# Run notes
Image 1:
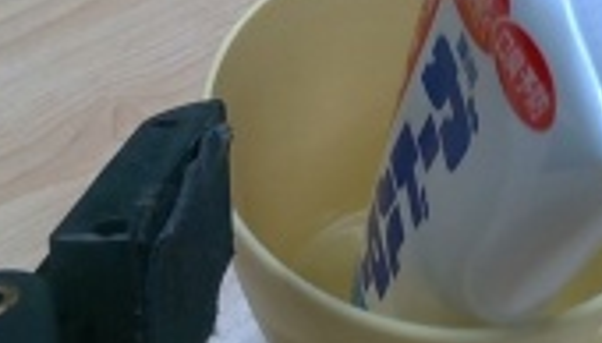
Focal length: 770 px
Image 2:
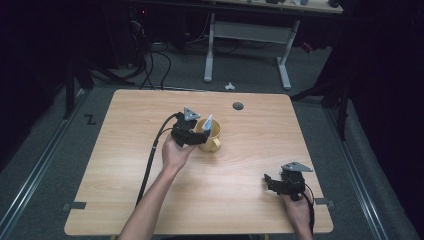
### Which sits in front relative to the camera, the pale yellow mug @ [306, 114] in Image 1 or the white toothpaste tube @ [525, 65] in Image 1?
The white toothpaste tube.

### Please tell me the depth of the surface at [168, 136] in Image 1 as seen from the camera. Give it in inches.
3.6in.

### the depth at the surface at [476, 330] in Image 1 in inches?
4.5in.

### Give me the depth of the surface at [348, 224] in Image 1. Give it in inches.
8.6in.

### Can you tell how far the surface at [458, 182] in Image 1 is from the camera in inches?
3.9in.

